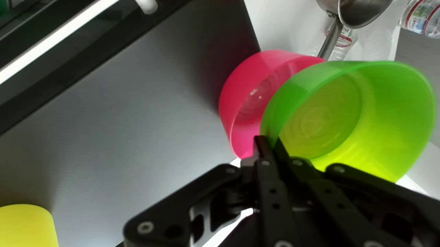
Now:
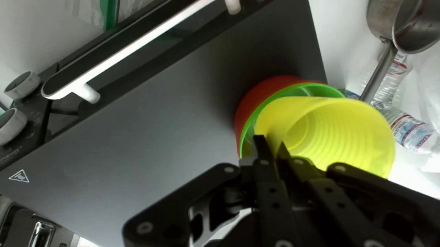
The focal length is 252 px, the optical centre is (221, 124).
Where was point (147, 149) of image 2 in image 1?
[67, 177]
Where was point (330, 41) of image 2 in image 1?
[277, 16]
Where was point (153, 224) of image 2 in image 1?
on the gripper
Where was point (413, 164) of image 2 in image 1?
hidden
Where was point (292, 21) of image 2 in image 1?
[224, 18]
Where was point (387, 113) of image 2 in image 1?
hidden
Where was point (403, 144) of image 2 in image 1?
hidden
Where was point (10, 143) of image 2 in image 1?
out of view
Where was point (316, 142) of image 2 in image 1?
hidden
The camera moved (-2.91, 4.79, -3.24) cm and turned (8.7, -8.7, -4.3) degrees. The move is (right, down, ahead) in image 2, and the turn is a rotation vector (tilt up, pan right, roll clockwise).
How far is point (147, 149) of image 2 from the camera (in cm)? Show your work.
Match in image 1: (67, 177)
Lens distortion: small
With the camera's turn undone = (67, 177) rotated by (-8.7, 8.7, 4.3) degrees = (106, 203)
Shift in y = 203 - 149 = 54 px
Pixels from centre = 203 - 124 = 79 px
Depth = (focal length · move down - pixels from centre · move ahead) / shift = (252 · 4.79 - 79 · (-3.24)) / 54 = (1207.08 - (-255.96)) / 54 = 1463.04 / 54 = 27.1 cm
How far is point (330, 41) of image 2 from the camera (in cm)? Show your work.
Match in image 1: (277, 16)
Lens distortion: small
With the camera's turn undone = (277, 16) rotated by (-8.7, 8.7, 4.3) degrees = (322, 61)
Shift in y = 61 - 41 = 20 px
Pixels from centre = 61 - 124 = -63 px
Depth = (focal length · move down - pixels from centre · move ahead) / shift = (252 · 4.79 - (-63) · (-3.24)) / 20 = (1207.08 - 204.12) / 20 = 1002.96 / 20 = 50.1 cm
